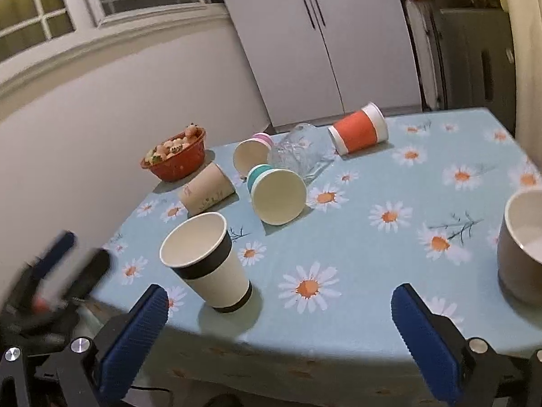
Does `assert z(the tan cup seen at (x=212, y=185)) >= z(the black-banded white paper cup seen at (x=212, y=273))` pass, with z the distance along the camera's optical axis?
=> yes
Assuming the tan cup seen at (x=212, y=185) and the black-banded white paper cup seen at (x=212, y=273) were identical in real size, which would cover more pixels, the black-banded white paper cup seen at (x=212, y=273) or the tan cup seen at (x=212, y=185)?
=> the black-banded white paper cup
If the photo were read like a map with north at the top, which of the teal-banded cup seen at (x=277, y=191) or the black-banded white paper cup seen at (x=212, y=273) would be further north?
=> the teal-banded cup
